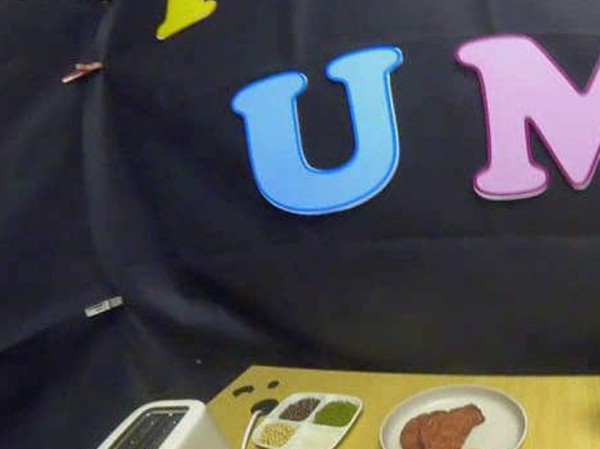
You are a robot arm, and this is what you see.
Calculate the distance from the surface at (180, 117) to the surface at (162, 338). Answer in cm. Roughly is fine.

62 cm

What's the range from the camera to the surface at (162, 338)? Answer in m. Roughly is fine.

1.07 m

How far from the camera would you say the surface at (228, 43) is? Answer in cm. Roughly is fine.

84 cm

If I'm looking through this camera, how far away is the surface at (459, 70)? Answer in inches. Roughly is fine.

24 in

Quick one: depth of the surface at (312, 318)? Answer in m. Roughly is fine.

0.84 m

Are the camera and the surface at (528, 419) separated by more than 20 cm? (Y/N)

Y

